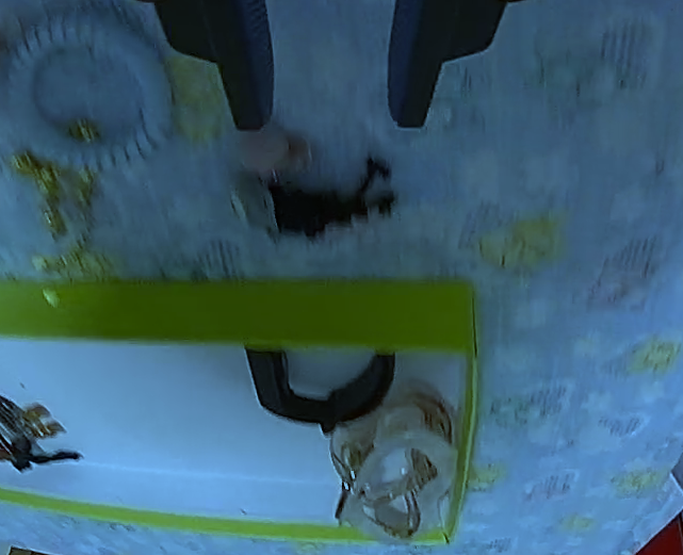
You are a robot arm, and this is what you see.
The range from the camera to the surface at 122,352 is 27 cm.
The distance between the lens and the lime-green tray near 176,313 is 22 cm.
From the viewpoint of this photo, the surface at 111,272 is 24 cm away.
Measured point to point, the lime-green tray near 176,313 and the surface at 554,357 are 15 cm apart.
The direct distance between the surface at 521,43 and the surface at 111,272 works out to 17 cm.
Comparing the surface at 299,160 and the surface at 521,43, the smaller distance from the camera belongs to the surface at 521,43.
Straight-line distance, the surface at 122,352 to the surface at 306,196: 13 cm.
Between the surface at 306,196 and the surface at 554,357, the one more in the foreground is the surface at 306,196.
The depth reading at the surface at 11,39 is 17 cm.
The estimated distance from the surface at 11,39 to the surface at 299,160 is 10 cm.
